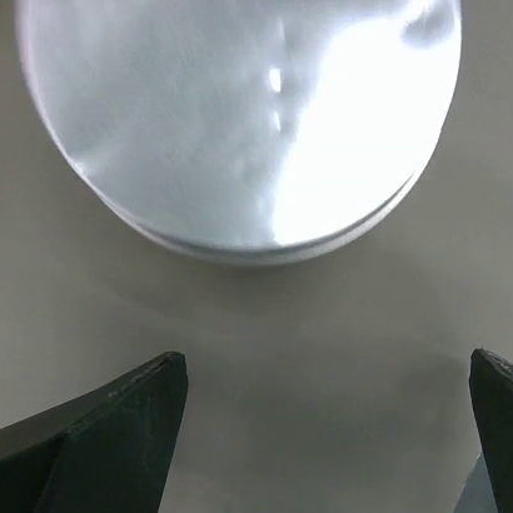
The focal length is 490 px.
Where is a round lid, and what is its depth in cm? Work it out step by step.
Pixel: (248, 125)
Opposite edges: (48, 127), (441, 127)
Size in the image = 441 - 48 = 393 px
Physical size ≈ 7.4 cm
Depth = focal length * physical size / size in the image = 490 * 7.4 / 393 = 9.2 cm
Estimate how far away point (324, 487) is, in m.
0.158
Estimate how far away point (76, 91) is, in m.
0.089
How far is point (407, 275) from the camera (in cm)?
15.8
